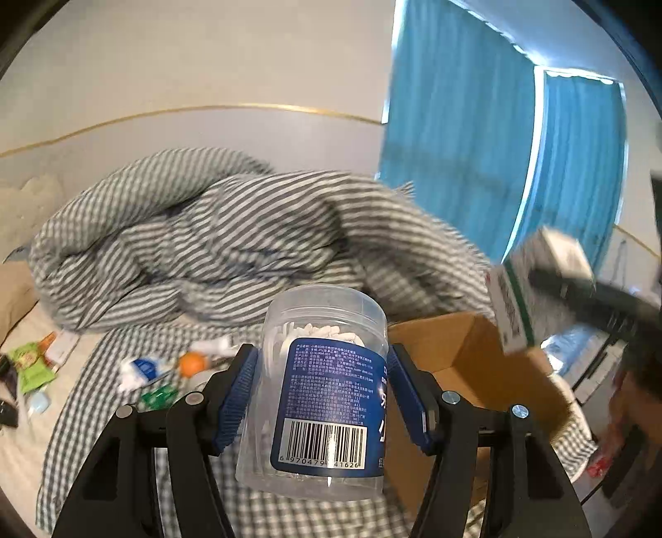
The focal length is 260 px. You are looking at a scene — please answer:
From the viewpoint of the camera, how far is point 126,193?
0.37 m

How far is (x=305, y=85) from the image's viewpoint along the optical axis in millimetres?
1019

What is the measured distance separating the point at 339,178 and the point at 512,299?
0.38m

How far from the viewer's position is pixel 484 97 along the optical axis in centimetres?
119.9

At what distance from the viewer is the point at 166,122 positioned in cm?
94.6

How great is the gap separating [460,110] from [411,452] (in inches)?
74.77

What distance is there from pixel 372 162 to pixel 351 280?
3.371 ft

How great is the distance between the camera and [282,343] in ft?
0.30

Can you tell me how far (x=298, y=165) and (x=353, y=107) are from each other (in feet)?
1.48

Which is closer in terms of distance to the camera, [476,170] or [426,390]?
[426,390]

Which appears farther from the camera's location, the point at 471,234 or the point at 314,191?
the point at 471,234

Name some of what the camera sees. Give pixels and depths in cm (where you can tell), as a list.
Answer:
- cardboard box [475, 364]: 43.0 cm
- clear jar [318, 397]
- orange [192, 363]: 40.4 cm

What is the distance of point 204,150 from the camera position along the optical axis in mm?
502

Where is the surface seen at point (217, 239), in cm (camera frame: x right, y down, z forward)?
(-21.0, -8.8, 48.0)

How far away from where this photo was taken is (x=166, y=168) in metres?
0.43

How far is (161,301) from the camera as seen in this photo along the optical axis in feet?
1.59

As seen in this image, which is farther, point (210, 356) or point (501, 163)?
point (501, 163)

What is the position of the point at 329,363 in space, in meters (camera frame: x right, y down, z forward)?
(0.003, 0.027, 0.083)
